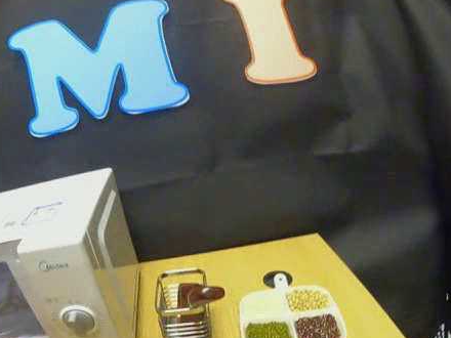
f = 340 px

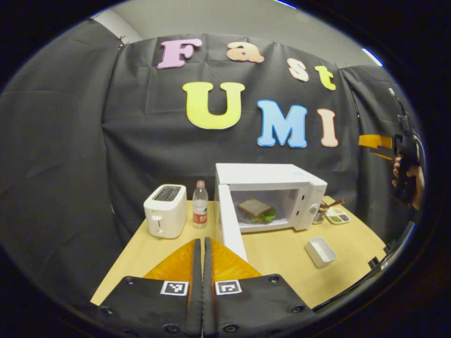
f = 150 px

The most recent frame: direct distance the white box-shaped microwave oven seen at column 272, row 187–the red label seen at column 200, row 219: 33 cm
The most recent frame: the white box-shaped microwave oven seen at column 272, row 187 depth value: 52 cm
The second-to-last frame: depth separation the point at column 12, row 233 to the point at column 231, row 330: 12 cm
